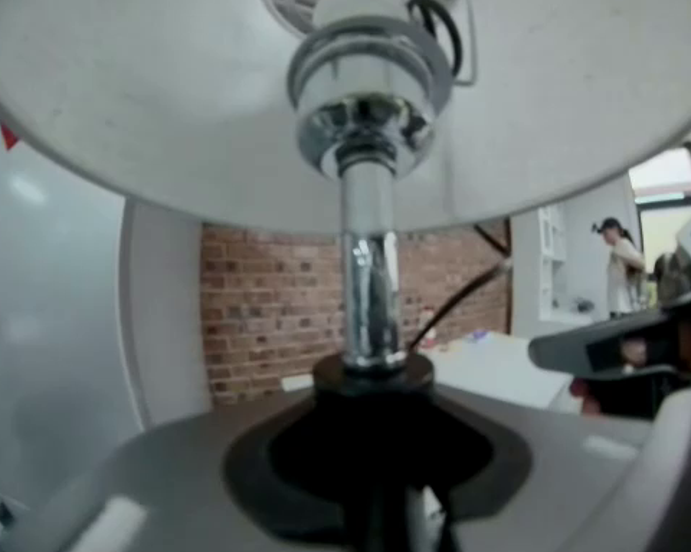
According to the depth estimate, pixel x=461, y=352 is 87.5 centimeters from the camera.
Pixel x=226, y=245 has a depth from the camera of 76.9 centimeters.
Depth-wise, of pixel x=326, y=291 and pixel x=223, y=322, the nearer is pixel x=223, y=322.
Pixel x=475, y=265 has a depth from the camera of 134.7 centimeters.
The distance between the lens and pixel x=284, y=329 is 85.5 centimeters.
